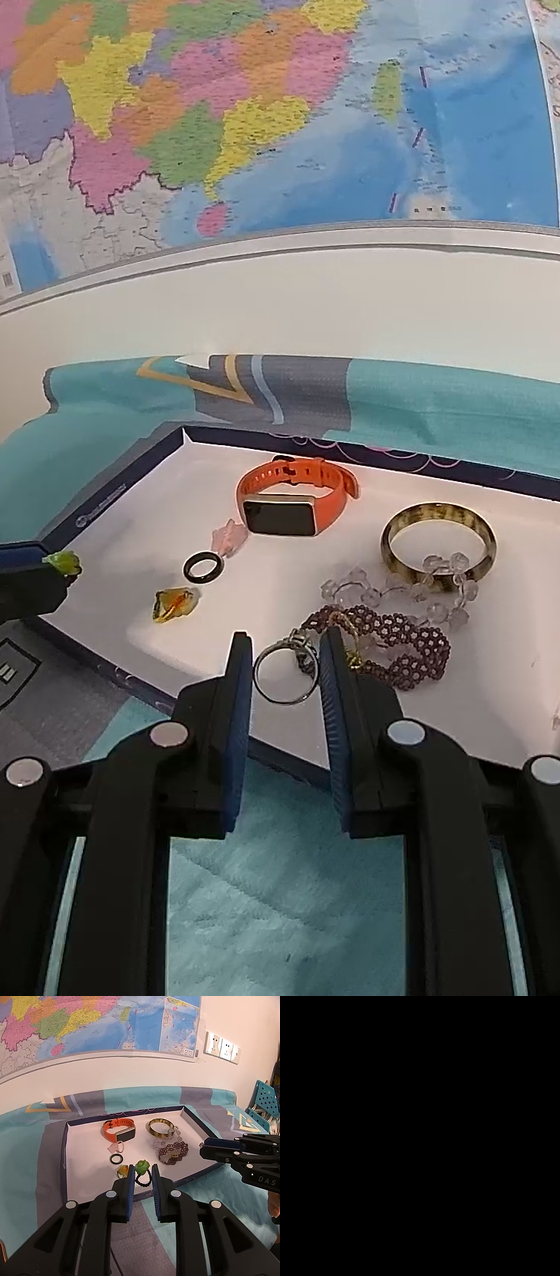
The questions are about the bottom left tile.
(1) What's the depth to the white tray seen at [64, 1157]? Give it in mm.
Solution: 192 mm.
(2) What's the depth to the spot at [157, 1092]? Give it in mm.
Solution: 393 mm.
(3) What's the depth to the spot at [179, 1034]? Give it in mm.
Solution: 300 mm.
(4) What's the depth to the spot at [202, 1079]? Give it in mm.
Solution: 437 mm.
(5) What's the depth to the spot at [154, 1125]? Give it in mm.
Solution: 308 mm.
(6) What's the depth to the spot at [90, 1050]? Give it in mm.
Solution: 265 mm.
